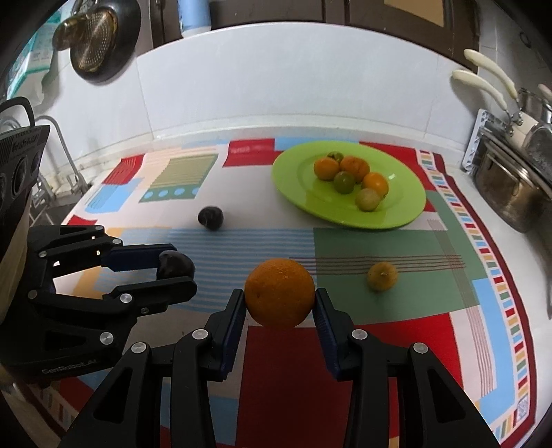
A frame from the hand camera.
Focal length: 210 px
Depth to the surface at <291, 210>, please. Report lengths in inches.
around 9.8 in
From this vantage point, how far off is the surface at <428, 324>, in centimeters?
around 14.3 cm
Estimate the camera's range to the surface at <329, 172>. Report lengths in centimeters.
around 26.8 cm
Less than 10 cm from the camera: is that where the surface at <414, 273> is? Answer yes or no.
no
